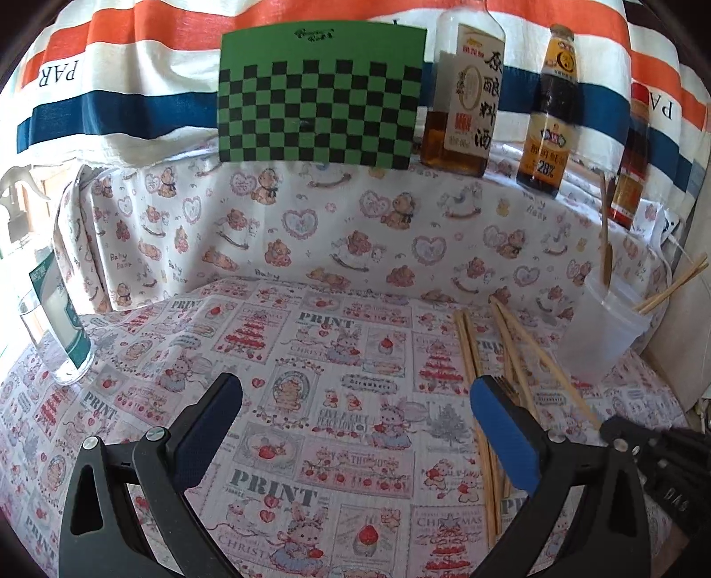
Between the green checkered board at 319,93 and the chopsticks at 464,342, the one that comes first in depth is the green checkered board.
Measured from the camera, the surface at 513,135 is 26 cm away.
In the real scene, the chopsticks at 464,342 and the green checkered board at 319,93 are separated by 26 cm, point to point.
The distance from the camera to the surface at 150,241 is 29 cm.
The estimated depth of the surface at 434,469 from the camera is 15 cm.
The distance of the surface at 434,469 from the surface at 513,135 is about 37 cm.
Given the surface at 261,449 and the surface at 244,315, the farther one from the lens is the surface at 244,315.
